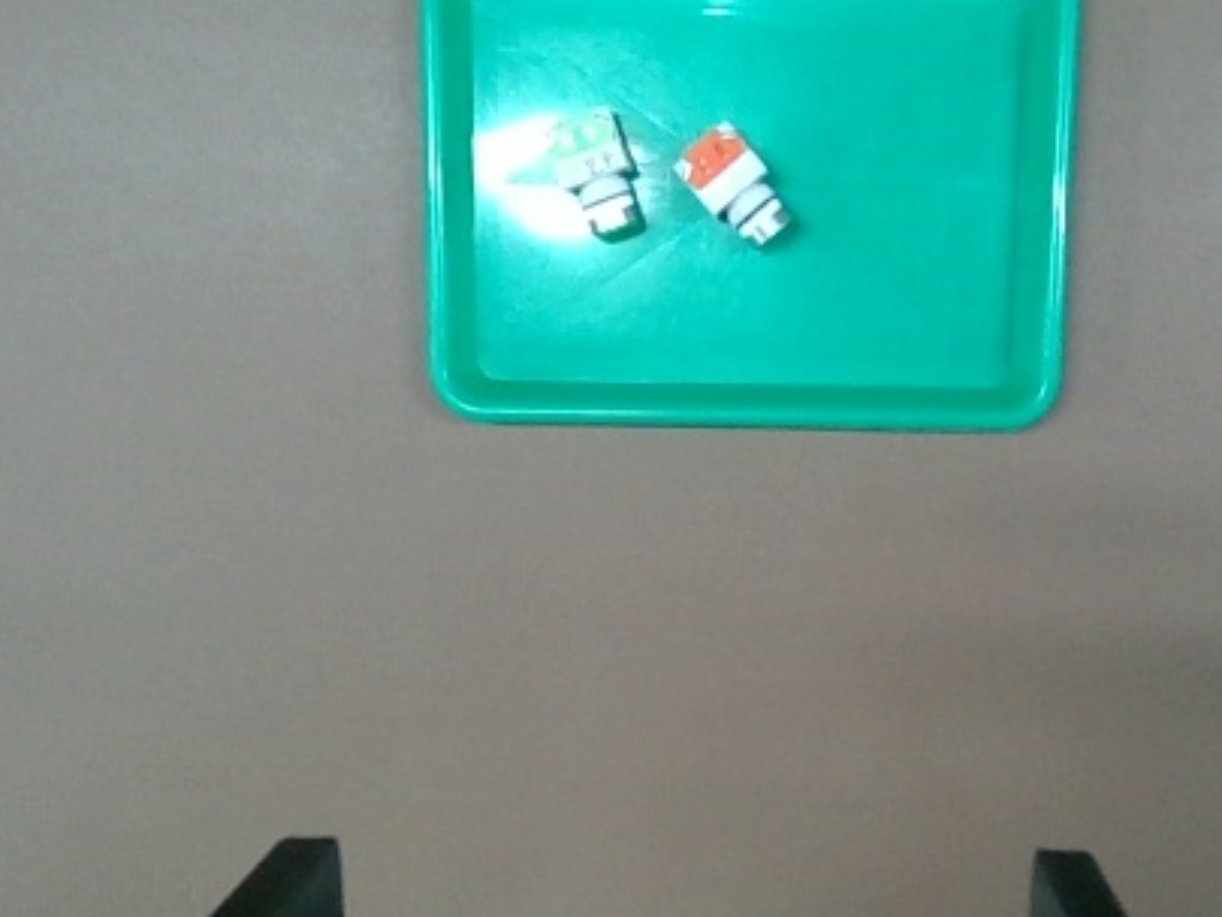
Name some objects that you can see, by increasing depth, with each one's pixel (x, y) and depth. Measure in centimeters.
1. white orange connector: [719, 167], 60.1 cm
2. white orange connector: [589, 155], 61.0 cm

